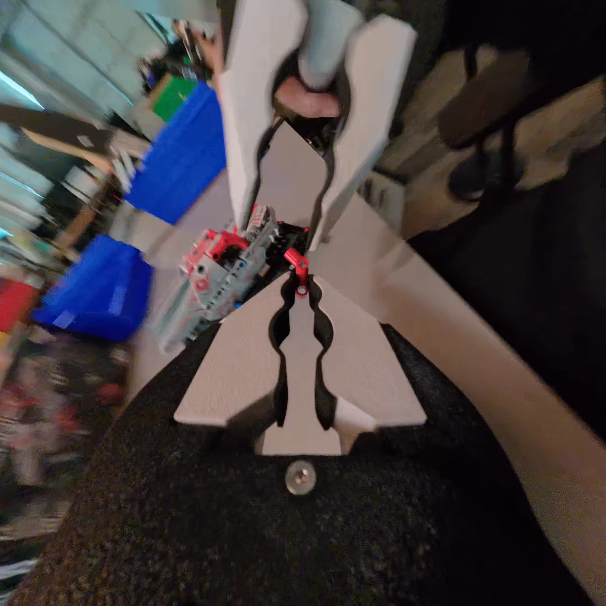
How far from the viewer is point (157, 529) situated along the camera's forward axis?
0.04 meters

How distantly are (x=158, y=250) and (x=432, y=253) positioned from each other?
0.58 m

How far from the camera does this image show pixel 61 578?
0.132 feet

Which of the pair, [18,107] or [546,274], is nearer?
[546,274]

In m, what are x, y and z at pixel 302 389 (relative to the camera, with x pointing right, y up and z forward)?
(0.000, -0.073, 0.216)

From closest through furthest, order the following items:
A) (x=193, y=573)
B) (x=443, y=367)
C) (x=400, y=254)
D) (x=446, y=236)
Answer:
(x=193, y=573)
(x=443, y=367)
(x=400, y=254)
(x=446, y=236)

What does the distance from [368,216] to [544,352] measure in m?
0.17

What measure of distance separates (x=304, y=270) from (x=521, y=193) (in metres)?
0.27

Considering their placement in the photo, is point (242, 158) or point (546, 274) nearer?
point (242, 158)

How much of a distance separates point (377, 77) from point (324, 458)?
14.7cm

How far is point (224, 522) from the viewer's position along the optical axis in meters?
0.04

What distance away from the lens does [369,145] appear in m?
0.12

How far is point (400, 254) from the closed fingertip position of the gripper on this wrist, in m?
0.10

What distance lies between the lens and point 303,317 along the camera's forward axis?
0.816ft

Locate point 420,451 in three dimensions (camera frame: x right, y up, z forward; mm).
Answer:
(27, -34, 58)

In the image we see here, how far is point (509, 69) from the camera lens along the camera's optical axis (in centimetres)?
25.6

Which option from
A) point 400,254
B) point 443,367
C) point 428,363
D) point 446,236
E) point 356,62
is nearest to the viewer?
point 428,363

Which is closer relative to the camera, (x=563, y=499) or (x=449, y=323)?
(x=563, y=499)

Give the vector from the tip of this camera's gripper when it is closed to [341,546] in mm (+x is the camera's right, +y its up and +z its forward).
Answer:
(6, -54, -111)

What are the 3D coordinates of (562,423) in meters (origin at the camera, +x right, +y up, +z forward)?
(0.126, -0.058, 0.123)

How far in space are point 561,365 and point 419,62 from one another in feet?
0.57

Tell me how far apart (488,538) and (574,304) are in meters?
0.17

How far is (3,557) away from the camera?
22.8 centimetres

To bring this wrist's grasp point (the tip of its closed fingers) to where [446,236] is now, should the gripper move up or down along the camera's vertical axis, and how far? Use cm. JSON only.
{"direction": "up", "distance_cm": 5.9}

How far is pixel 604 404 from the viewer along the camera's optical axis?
4.82 inches

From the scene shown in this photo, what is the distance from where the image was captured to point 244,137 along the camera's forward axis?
0.11 meters

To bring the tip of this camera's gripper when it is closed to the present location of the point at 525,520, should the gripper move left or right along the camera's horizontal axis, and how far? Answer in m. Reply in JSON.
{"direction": "right", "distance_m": 0.042}
